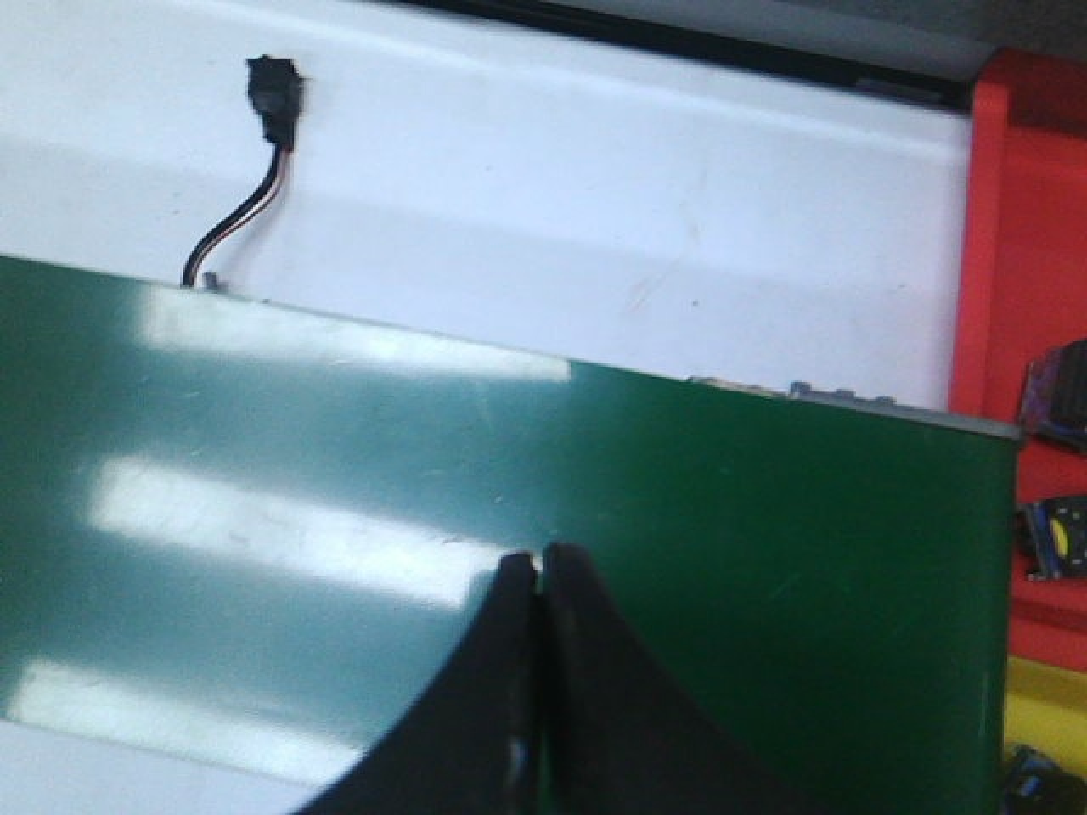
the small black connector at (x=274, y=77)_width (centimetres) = 2
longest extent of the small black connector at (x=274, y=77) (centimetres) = 4
